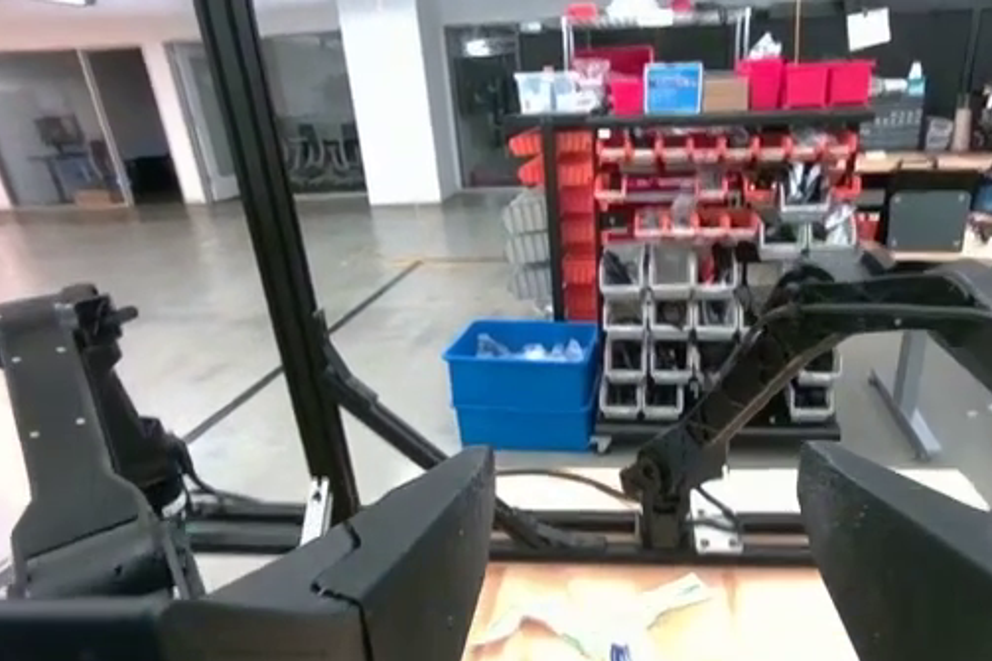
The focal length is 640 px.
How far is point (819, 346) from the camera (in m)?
0.45
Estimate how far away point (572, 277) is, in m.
2.63
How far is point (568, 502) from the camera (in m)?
0.79
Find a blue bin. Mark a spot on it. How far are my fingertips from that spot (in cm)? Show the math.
Where the fingertips would meet: pixel (644, 468), depth ≈ 10.9 cm
Blue bin: pixel (511, 383), depth ≈ 235.4 cm
Ahead = object depth - fingertip depth = 235.4 - 10.9 = 224.5 cm
Right of the fingertips ≈ -26.9 cm
Down from the fingertips ≈ 7.2 cm
Total distance = sqrt(ahead^2 + right^2 + down^2) = sqrt(224.5^2 + (-26.9)^2 + 7.2^2) = 226.2 cm
